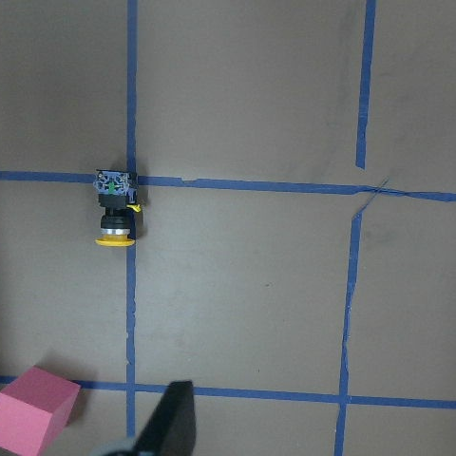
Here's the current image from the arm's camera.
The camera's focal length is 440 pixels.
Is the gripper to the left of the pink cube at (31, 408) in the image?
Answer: no
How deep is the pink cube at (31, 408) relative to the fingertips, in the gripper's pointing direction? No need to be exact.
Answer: about 27 centimeters
